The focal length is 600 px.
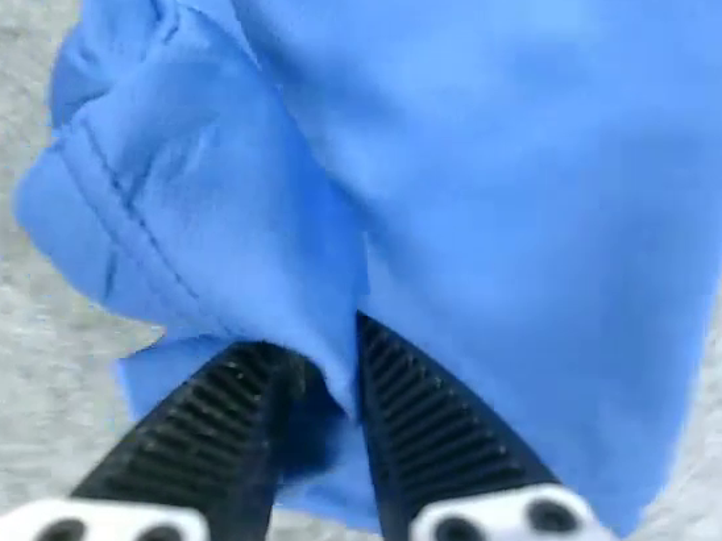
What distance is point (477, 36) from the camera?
11.9cm

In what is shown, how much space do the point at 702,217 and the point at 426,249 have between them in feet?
0.213

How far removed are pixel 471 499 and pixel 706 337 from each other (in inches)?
4.33

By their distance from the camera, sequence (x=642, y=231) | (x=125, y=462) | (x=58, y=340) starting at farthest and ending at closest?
1. (x=58, y=340)
2. (x=642, y=231)
3. (x=125, y=462)

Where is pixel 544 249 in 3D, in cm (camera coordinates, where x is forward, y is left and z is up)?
(13.8, -4.2, 0.5)

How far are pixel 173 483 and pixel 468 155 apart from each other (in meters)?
0.086

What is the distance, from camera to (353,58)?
12.1 cm

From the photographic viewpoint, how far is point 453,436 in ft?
0.312

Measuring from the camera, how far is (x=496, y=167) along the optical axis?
0.131 metres

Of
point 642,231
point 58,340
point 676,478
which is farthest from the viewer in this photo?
point 676,478

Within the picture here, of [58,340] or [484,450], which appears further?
[58,340]

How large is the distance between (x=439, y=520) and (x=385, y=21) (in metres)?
0.091

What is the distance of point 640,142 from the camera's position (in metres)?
0.132

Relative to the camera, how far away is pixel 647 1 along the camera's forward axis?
0.119 meters

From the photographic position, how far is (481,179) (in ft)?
0.433

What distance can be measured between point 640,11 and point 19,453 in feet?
0.684

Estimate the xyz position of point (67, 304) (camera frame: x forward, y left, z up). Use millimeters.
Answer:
(162, 79, -9)

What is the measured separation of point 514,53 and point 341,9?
0.036 metres

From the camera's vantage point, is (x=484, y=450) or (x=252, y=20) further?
(x=252, y=20)

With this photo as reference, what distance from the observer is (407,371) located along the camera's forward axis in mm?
113

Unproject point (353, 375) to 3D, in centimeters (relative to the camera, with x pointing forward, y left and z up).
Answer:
(12.1, 0.1, -2.1)

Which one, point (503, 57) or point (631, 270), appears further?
point (631, 270)

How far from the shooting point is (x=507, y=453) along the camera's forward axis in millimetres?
90
